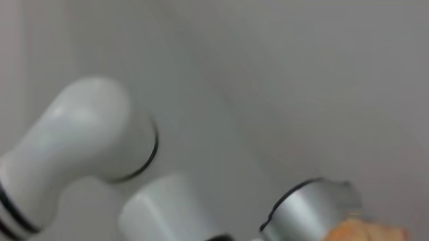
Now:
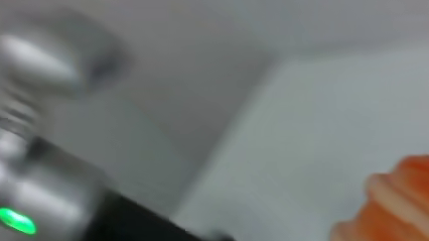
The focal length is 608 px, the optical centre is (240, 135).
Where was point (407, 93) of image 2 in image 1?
out of view
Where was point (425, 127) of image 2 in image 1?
out of view
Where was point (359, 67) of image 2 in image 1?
out of view
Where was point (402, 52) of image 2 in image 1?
out of view
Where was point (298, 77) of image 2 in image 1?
out of view
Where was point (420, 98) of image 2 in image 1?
out of view
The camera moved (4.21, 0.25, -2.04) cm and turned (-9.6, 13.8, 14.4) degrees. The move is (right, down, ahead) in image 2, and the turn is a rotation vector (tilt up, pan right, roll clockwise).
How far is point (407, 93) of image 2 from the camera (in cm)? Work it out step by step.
In image 1: out of view, so can't triangulate
Depth ≈ 66.3 cm
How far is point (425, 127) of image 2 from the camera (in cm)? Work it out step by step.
In image 1: out of view, so can't triangulate
Depth ≈ 60.3 cm
